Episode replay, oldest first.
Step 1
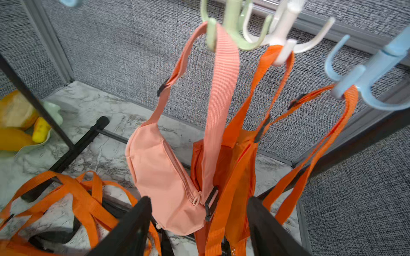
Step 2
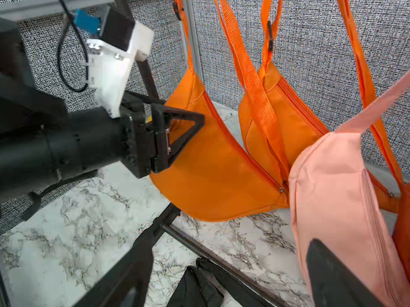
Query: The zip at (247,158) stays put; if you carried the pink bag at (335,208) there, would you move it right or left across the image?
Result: left
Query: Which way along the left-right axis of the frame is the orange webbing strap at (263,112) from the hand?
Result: right
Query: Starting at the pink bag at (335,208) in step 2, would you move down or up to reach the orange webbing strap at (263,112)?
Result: up
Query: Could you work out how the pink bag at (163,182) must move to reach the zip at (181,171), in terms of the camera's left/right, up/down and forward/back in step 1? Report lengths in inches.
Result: right: 1.6 inches, up: 0.9 inches, back: 0.0 inches
